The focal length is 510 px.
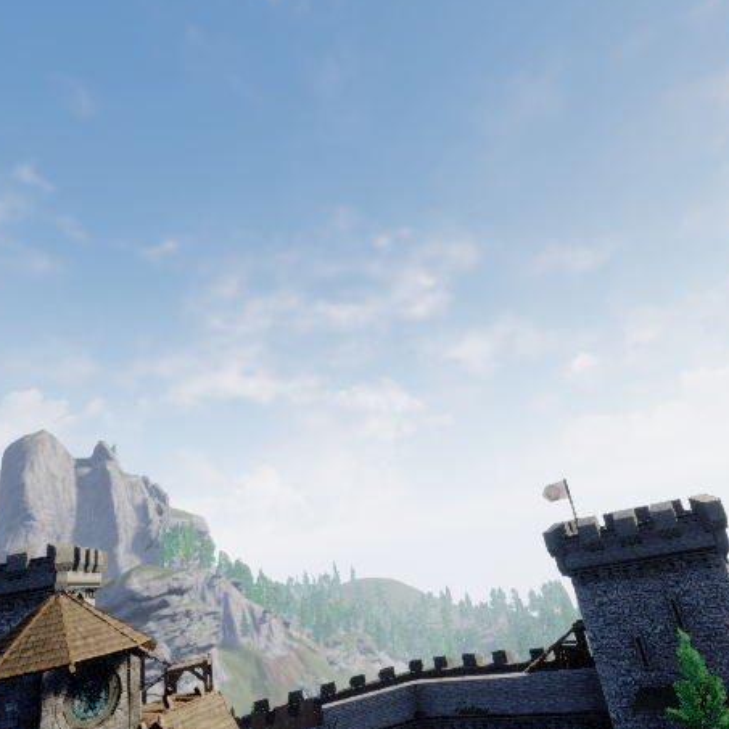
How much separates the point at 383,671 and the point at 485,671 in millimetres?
9670

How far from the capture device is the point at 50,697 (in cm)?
1725

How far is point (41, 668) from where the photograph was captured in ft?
56.7

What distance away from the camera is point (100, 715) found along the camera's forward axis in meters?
18.4

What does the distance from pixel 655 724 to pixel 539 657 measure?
9606 millimetres

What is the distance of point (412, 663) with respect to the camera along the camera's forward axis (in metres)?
49.3

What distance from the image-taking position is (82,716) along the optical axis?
18.1 meters

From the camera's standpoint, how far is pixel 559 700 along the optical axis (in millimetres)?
38098

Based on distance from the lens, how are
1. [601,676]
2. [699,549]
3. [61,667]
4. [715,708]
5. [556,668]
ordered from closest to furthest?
[61,667], [715,708], [699,549], [601,676], [556,668]

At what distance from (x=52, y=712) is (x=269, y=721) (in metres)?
34.8

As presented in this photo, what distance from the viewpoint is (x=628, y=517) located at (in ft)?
113

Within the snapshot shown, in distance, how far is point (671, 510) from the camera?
3304 cm

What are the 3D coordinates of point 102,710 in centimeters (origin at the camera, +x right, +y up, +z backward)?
(-910, -1218, -1852)

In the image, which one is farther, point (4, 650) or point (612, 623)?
point (612, 623)

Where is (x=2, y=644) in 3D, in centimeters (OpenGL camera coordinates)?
(-1265, -991, -1881)

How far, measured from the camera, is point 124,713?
18.9 meters

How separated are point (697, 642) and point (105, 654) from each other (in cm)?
3398

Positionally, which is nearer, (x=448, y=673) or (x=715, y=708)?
(x=715, y=708)

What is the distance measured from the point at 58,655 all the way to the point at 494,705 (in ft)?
117

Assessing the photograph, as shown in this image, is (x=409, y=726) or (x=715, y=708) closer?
(x=715, y=708)

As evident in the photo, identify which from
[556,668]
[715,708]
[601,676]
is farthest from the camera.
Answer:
[556,668]

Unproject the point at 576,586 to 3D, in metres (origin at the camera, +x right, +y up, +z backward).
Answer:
(15.51, -16.14, -36.29)

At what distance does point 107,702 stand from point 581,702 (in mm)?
34000
